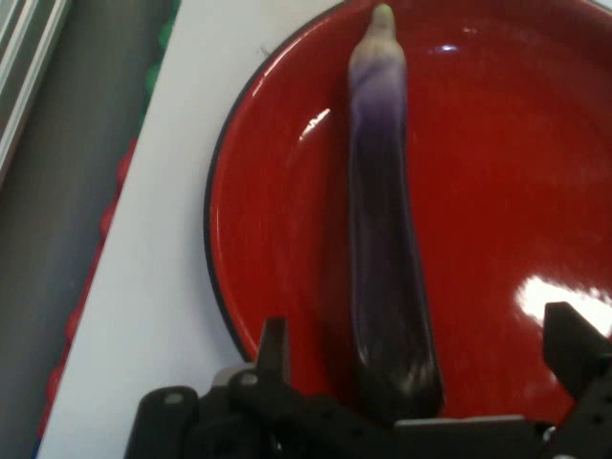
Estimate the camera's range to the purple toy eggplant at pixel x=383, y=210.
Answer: About 265 millimeters.
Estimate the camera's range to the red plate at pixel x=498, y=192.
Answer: About 295 millimeters.
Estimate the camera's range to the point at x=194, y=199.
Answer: About 308 millimeters.
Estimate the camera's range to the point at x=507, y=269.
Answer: About 282 millimeters.
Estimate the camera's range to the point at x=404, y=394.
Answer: About 233 millimeters.
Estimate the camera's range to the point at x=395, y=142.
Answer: About 275 millimeters.
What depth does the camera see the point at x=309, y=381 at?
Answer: About 271 millimeters.
